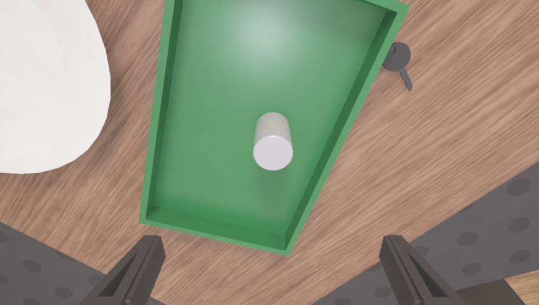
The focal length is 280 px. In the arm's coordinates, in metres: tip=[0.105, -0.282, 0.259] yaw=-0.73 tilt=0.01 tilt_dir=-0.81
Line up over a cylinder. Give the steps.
Cylinder: pixel (272, 142)
Where the gripper would land: (270, 106)
Gap right in the picture ≈ 0.002 m
Gap up in the picture ≈ -0.011 m
Picture right, in the arm's axes = (cos(yaw), sin(yaw)) = (cos(-0.73), sin(-0.73)) = (0.745, -0.667)
Picture up, in the arm's axes = (-sin(yaw), cos(yaw)) = (0.667, 0.745)
Move = gap right · picture right + gap up · picture up = 0.002 · (0.745, -0.667) + (-0.011) · (0.667, 0.745) = (-0.006, -0.010) m
New position = tip + move = (0.105, -0.282) + (-0.006, -0.010) = (0.099, -0.292) m
Length of the move = √((-0.006)² + (-0.010)²) = 0.012 m
Already lined up (within 0.02 m)? 0.012 < 0.02, so yes
